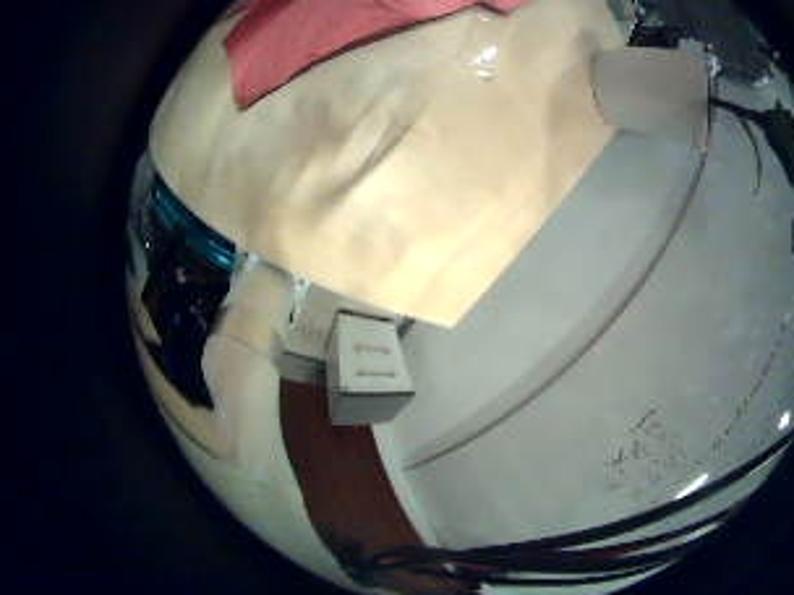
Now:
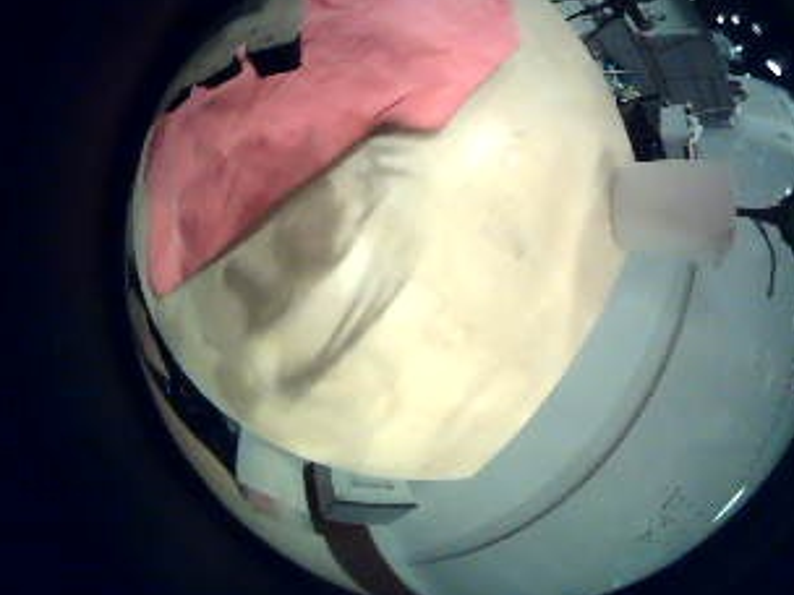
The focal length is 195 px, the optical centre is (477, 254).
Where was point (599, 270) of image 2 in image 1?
[580, 130]
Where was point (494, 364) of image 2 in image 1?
[470, 176]
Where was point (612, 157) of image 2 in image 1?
[596, 37]
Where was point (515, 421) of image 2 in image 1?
[495, 263]
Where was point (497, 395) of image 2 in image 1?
[474, 216]
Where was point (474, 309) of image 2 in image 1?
[449, 114]
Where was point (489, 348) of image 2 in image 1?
[464, 157]
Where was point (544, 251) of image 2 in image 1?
[516, 86]
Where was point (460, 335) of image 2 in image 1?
[438, 135]
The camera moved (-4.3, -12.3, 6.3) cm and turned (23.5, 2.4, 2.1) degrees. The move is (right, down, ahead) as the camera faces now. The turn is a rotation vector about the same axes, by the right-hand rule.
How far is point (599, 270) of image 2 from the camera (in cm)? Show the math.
In image 1: (580, 130)
Lens distortion: too large to triangulate
Estimated depth: about 30.6 cm
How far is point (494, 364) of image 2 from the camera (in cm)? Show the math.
In image 1: (470, 176)
Lens distortion: too large to triangulate
Estimated depth: about 21.0 cm
